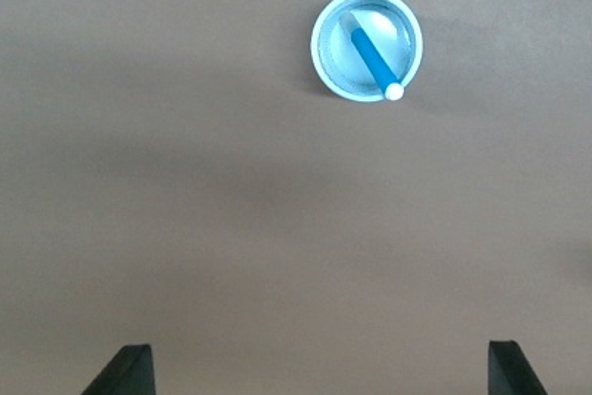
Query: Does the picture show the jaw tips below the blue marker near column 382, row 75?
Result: yes
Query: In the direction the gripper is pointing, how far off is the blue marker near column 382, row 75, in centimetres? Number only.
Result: 30.3
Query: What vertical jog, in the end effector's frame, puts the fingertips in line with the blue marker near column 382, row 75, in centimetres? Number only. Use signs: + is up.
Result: 8.3
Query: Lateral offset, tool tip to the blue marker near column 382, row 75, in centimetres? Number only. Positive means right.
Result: 3.2
